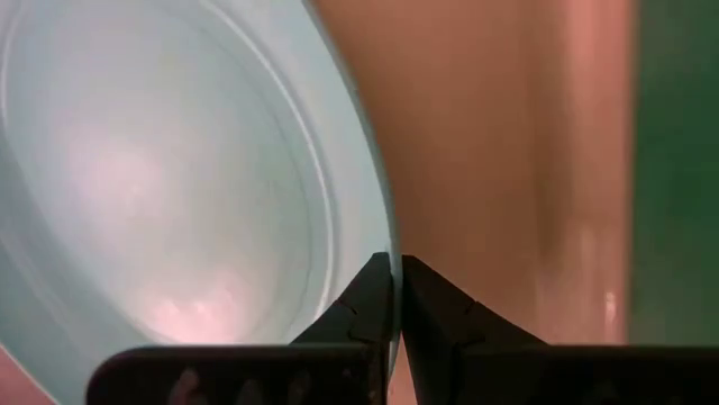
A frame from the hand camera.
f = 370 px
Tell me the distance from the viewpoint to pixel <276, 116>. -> 122 mm
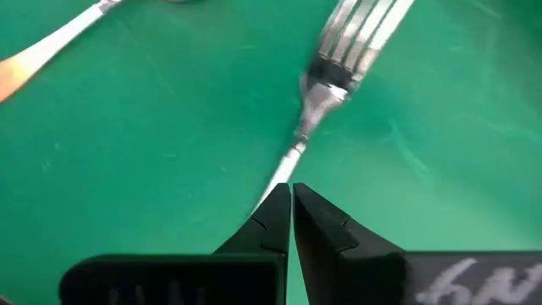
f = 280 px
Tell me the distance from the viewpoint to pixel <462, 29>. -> 122 mm
